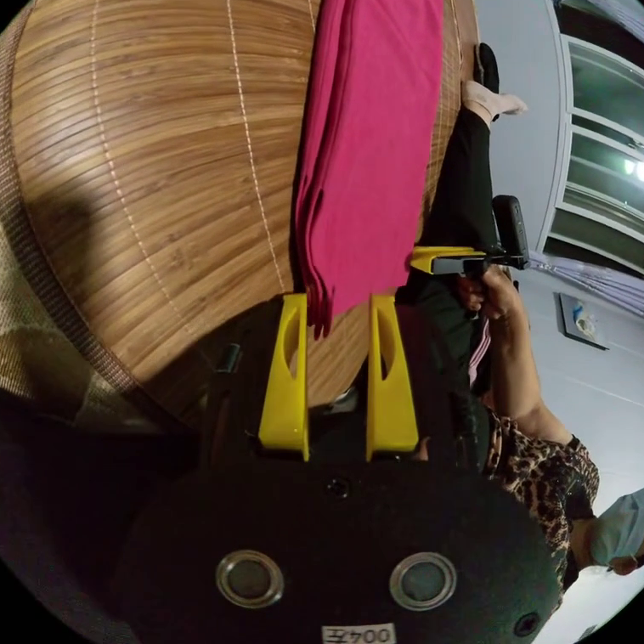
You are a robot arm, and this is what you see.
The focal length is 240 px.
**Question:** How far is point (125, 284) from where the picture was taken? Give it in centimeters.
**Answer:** Somewhere near 8.6 centimeters.

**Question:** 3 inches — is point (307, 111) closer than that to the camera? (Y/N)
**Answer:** N

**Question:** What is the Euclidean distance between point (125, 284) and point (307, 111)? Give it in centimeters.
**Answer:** It comes to 15.6 centimeters.

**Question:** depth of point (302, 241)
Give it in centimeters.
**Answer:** 16.6 centimeters or so.

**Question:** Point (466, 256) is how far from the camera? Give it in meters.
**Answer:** About 0.305 meters from the camera.

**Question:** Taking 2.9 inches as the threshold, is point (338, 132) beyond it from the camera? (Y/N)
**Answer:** Y

